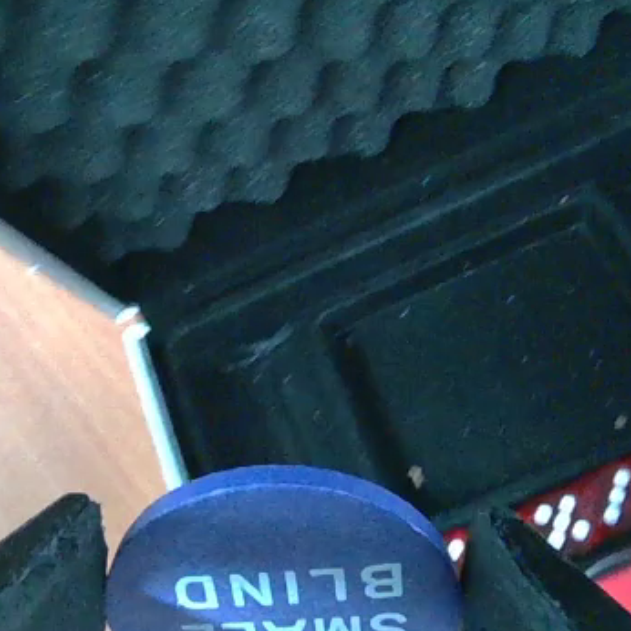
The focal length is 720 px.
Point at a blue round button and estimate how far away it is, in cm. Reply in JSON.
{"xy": [285, 595], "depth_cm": 9.3}
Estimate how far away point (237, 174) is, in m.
0.207
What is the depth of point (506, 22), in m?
0.194
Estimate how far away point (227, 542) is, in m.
0.090
